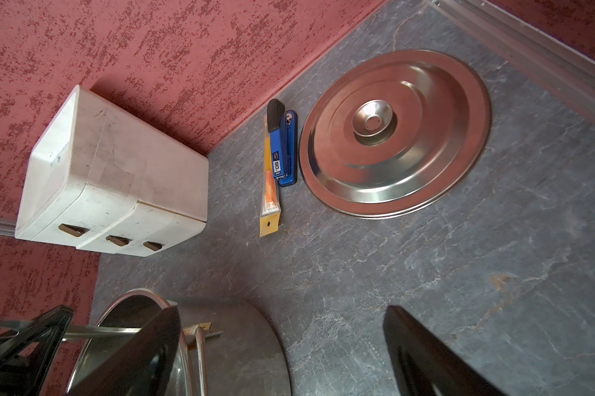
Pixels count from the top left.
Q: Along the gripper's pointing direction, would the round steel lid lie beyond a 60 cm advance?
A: no
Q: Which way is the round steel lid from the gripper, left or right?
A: right
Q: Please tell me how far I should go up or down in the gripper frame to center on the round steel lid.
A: 1.3 cm up
